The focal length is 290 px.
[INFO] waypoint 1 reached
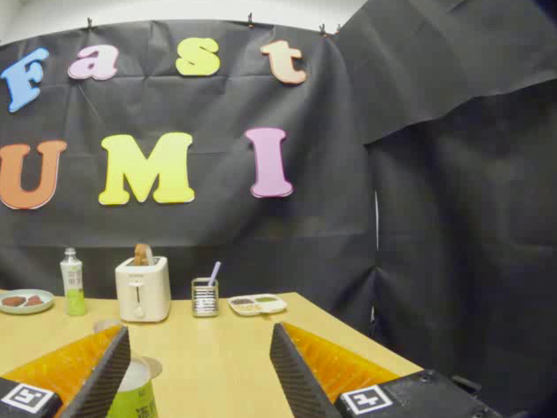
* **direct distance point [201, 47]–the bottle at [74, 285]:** 118.4cm
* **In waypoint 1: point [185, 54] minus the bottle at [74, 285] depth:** 44.4cm
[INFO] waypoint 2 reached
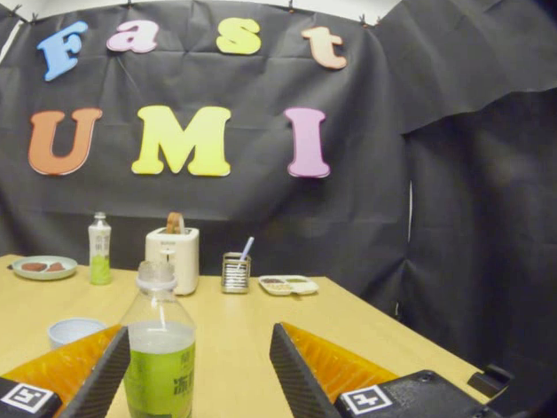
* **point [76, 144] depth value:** 82.6cm
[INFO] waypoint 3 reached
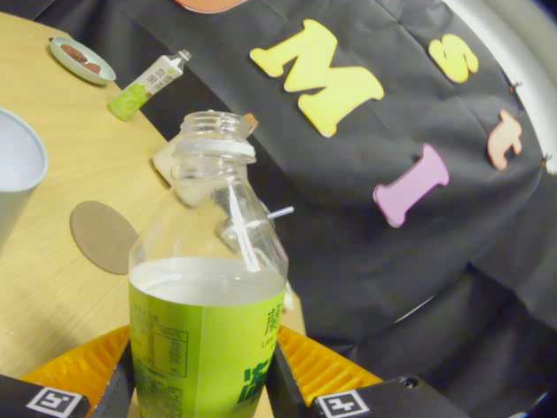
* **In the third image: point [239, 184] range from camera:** 10.6cm
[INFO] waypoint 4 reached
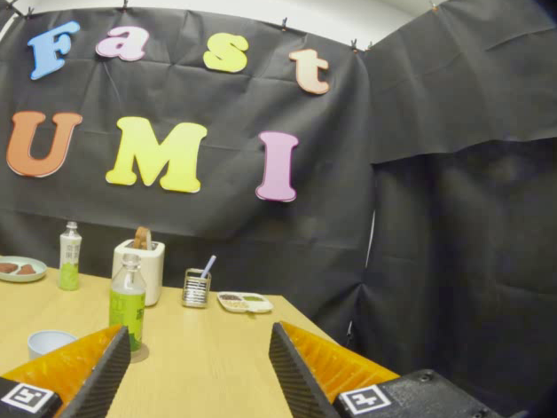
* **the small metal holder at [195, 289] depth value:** 73.8cm
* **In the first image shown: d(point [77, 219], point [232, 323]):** 66.5cm
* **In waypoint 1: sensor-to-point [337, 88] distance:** 114.6cm
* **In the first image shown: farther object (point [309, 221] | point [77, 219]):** point [309, 221]
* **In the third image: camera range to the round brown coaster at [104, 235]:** 27.3cm
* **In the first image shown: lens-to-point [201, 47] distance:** 104.2cm
